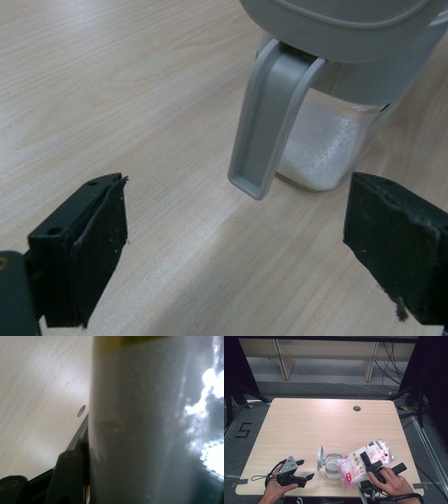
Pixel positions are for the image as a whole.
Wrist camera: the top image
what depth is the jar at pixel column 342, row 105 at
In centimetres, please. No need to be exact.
Looks like 15 centimetres.
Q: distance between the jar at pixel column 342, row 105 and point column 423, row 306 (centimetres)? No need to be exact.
About 10 centimetres.
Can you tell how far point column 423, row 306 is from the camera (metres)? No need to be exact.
That's 0.07 metres.
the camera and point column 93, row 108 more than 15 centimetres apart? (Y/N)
Y
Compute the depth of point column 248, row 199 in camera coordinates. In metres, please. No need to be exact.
It's 0.18 metres away.
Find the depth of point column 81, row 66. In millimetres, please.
That's 256 millimetres.
